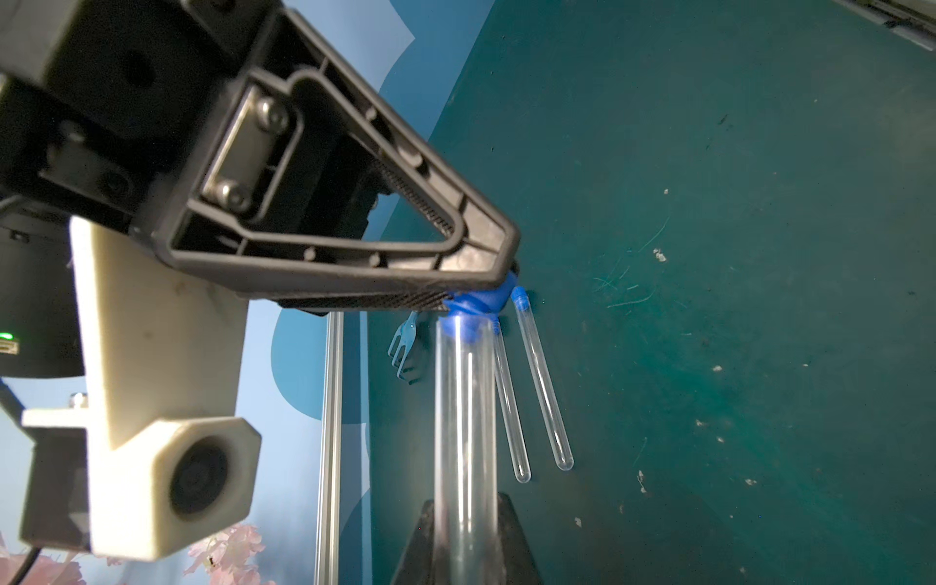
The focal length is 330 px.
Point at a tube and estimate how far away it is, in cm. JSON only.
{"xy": [466, 545], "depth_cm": 7.1}
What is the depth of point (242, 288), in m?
0.09
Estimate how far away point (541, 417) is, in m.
0.28
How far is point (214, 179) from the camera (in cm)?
7.4
